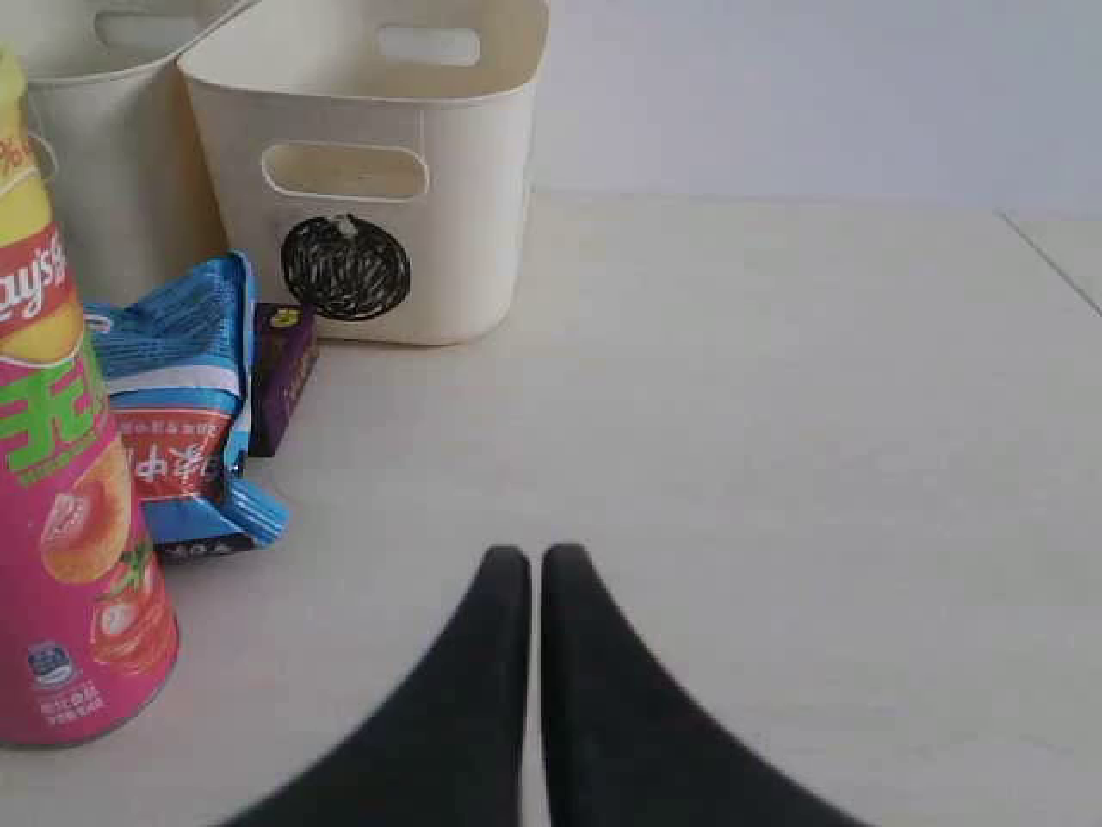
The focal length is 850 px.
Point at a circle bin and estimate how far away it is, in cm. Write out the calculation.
Location: (365, 124)
Opposite edges: (212, 172), (526, 172)
Size in the image = 526 - 212 = 314 px
Physical size ≈ 15.5 cm
Depth = focal length · physical size / size in the image = 850 · 15.5 / 314 = 42.0 cm
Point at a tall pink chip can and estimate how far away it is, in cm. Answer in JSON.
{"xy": [90, 641], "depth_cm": 25.8}
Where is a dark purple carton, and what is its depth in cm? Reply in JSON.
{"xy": [284, 326], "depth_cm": 43.1}
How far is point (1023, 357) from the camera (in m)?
0.490
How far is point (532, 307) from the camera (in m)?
0.514
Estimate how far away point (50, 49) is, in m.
0.584
